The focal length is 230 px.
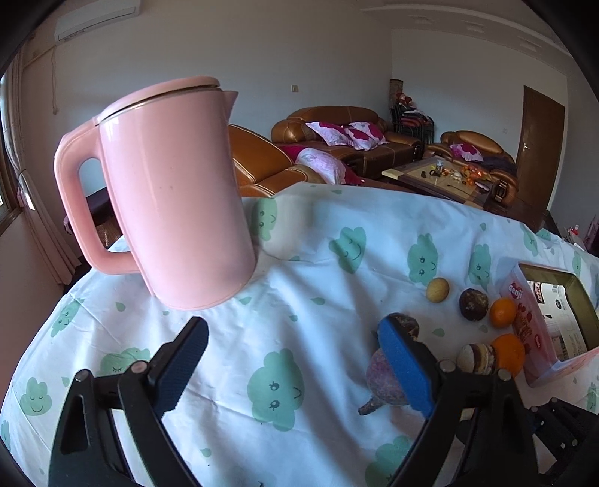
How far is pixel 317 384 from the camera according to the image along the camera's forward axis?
15.6 cm

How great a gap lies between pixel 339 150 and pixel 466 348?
6.796ft

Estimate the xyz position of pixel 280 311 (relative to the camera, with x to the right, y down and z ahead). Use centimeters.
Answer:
(-1.1, 5.3, 21.6)

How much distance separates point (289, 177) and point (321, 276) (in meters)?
0.847

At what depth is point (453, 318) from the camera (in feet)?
0.632

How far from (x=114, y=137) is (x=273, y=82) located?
2641 millimetres

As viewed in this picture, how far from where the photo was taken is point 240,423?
0.429 feet

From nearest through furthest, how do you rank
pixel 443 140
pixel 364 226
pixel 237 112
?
1. pixel 364 226
2. pixel 237 112
3. pixel 443 140

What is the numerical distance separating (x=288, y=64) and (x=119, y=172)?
2833 mm

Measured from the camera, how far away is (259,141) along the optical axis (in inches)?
41.24

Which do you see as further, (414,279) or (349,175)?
(349,175)

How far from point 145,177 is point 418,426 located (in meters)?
0.281

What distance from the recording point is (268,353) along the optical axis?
17.9 cm

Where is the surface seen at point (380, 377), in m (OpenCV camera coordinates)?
(0.057, 0.079, 0.126)

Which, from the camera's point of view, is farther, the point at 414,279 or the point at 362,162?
the point at 362,162

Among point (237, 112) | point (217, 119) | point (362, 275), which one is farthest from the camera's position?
point (237, 112)

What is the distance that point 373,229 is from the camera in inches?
10.23

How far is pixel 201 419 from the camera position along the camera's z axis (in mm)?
131

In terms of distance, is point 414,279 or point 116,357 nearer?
point 116,357

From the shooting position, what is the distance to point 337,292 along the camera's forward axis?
0.219 meters

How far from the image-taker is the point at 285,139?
7.262 ft

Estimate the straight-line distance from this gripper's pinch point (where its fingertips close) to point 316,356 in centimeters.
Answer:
6.8

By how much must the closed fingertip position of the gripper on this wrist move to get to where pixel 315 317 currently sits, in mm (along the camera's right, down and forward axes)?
(20, 20, 69)

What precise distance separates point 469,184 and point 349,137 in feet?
4.443

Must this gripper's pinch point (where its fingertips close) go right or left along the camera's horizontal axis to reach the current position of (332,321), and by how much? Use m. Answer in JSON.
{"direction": "right", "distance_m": 0.035}

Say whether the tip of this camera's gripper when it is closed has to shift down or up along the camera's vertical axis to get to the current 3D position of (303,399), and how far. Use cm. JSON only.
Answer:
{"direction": "down", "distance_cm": 7.1}

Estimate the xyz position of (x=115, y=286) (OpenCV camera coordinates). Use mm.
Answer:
(-215, 36, 214)
